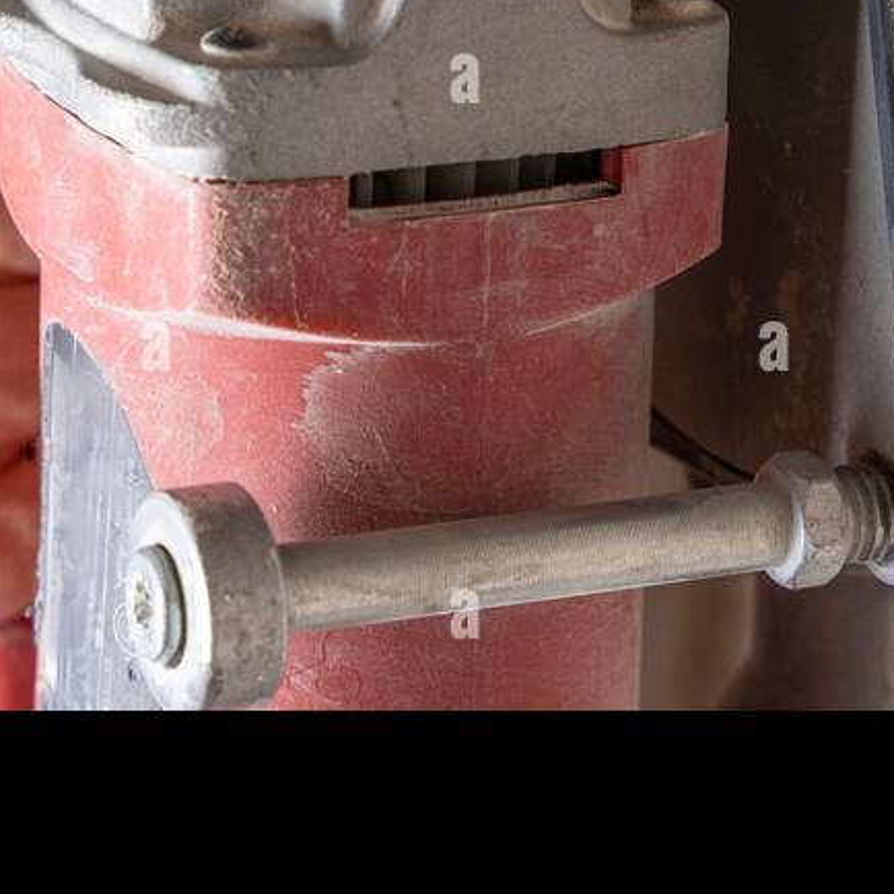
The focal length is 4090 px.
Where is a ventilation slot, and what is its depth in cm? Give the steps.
Position in the image: (483, 184)
Endpoints: (349, 196), (612, 174)
Size in pixels = sqrt((612 - 349)^2 + (196 - 174)^2) = 264 px
True size: about 3.5 cm
Distance from the camera = focal length * true size / size in pixels = 4090 * 3.5 / 264 = 54.2 cm
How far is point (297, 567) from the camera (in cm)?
51.7
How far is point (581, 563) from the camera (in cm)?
53.3
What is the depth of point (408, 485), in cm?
54.6
